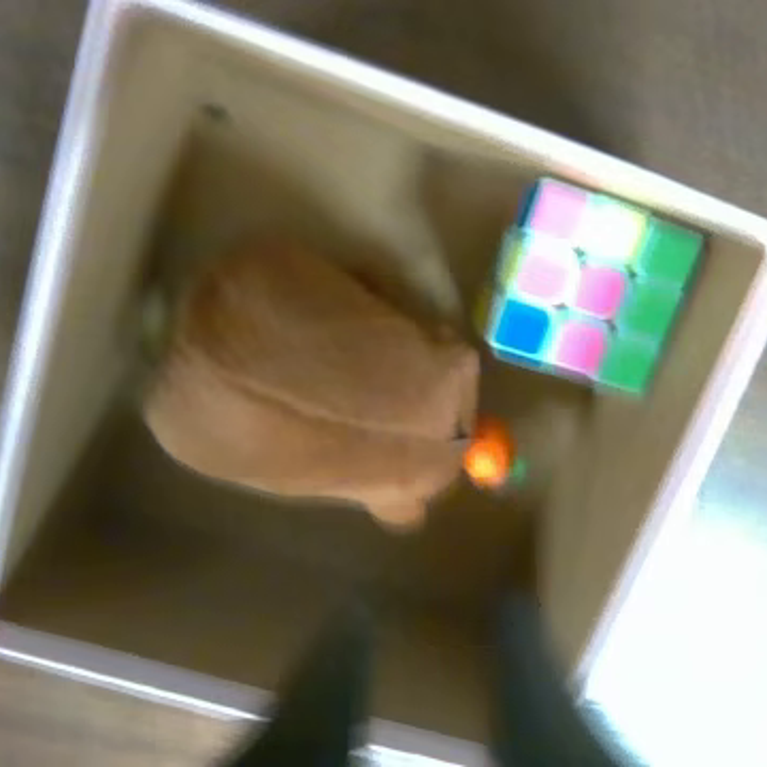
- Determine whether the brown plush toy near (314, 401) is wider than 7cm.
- yes
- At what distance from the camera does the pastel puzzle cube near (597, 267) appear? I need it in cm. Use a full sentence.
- From the viewpoint of this photo, the pastel puzzle cube near (597, 267) is 22.5cm away.
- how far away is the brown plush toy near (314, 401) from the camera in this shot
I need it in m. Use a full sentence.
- The camera sees the brown plush toy near (314, 401) at a depth of 0.210m.
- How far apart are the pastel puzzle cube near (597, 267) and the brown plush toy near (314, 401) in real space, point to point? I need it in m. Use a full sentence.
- A string stretched from the pastel puzzle cube near (597, 267) to the brown plush toy near (314, 401) would measure 0.101m.
